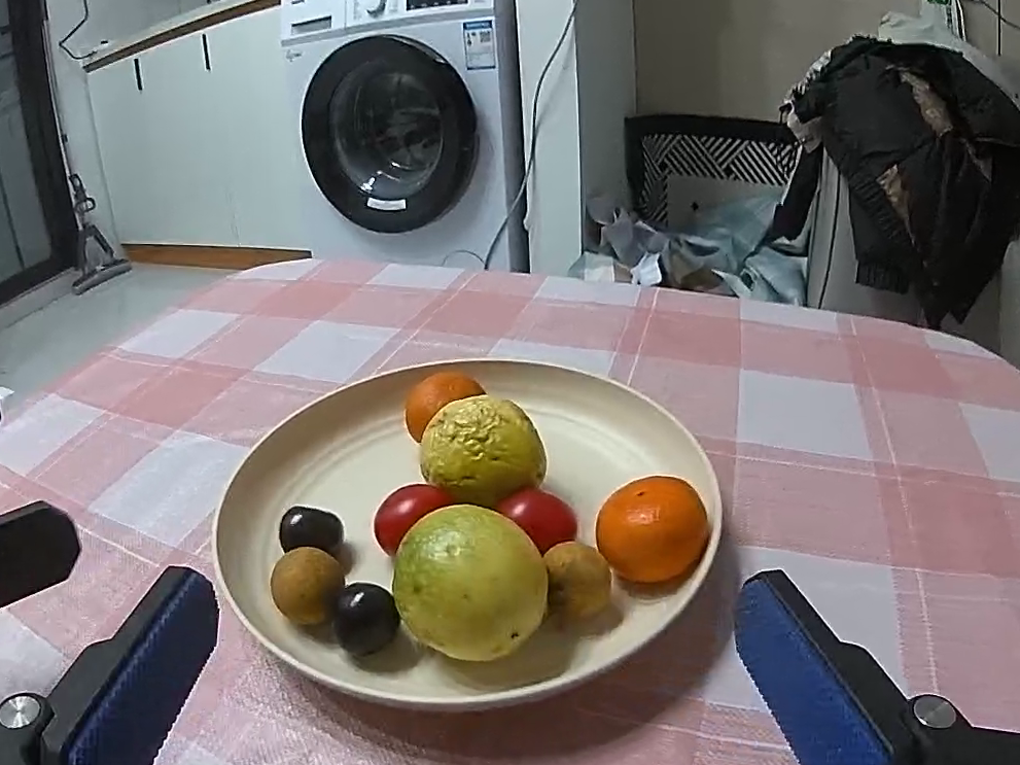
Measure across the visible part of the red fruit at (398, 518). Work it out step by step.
Physical size ≈ 2.8 cm
Opposite edges: (376, 538), (435, 487)
Size in the image = sqrt((435 - 376)^2 + (538 - 487)^2) = 78 px
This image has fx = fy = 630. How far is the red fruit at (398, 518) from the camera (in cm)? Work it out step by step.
Depth = focal length * physical size / size in the image = 630 * 2.8 / 78 = 22.6 cm
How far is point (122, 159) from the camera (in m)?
2.21
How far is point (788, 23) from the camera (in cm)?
135.1
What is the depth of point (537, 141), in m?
1.33
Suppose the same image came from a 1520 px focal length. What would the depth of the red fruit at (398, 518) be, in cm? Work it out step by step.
Depth = focal length * physical size / size in the image = 1520 * 2.8 / 78 = 54.6 cm
